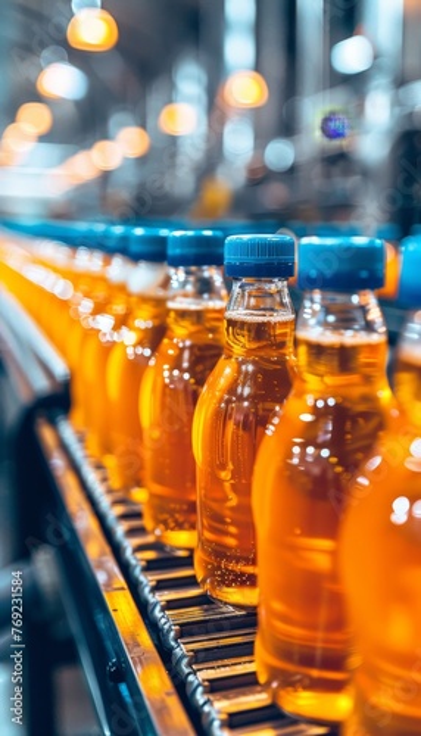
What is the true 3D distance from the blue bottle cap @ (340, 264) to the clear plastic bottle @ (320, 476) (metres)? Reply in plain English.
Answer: It's about 0.088 metres.
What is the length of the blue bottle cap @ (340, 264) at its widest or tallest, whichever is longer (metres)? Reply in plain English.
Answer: Roughly 0.036 metres at its longest.
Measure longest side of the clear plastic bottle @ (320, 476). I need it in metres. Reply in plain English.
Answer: Estimated 0.203 metres.
